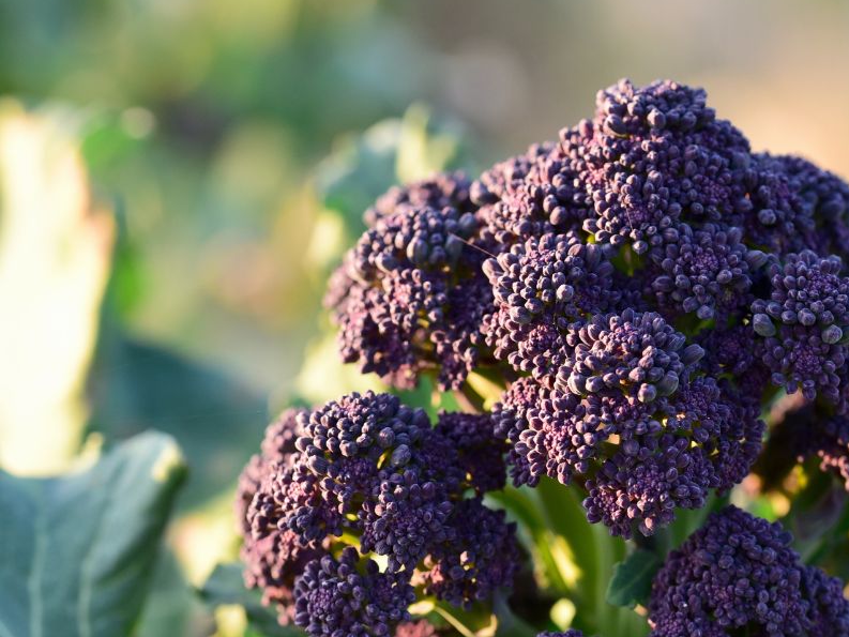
What's the camera depth reading for the purple sprouting broccoli located at (642, 427)?
Answer: 33.9 centimeters
How long would a straight line from the purple sprouting broccoli located at (642, 427) to the broccoli floret located at (372, 518) be?
Answer: 5.4 centimeters
